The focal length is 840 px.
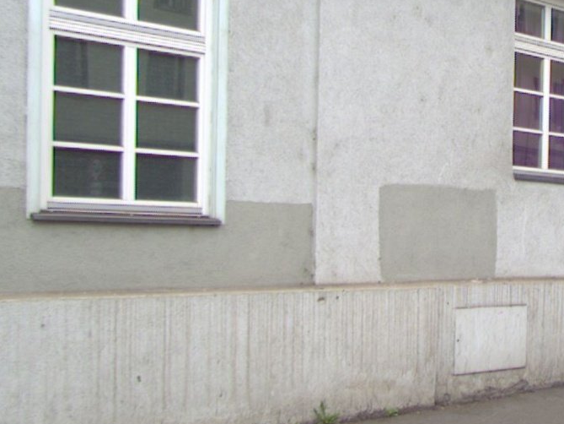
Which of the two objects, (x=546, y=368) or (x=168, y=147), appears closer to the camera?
(x=168, y=147)

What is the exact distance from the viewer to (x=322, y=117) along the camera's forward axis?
20.2 ft

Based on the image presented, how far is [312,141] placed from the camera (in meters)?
6.15

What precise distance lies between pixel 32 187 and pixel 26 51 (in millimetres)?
751

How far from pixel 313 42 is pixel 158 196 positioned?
155cm

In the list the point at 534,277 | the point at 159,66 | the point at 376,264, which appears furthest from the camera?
the point at 534,277

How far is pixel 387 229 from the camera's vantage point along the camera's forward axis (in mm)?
6361

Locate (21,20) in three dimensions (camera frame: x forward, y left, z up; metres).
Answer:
(5.25, 1.45, 1.05)

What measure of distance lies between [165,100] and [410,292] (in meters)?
2.22

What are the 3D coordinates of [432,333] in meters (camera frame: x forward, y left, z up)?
(6.40, -1.17, -0.91)

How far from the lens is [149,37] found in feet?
18.6

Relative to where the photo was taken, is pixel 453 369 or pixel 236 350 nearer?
pixel 236 350

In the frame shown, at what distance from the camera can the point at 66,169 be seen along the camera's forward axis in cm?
546

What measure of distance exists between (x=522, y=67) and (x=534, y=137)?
0.65m

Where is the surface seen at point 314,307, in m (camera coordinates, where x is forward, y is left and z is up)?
(5.91, -0.24, -0.65)

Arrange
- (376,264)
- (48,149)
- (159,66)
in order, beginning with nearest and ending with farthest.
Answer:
(48,149), (159,66), (376,264)

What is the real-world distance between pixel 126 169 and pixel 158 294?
793 mm

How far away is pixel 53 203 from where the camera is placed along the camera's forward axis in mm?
5417

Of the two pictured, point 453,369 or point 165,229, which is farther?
point 453,369

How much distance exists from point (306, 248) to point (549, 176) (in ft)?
8.24

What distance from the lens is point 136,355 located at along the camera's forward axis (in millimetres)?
5318

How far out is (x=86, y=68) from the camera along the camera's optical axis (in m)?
5.50

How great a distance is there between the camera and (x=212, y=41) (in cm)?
588
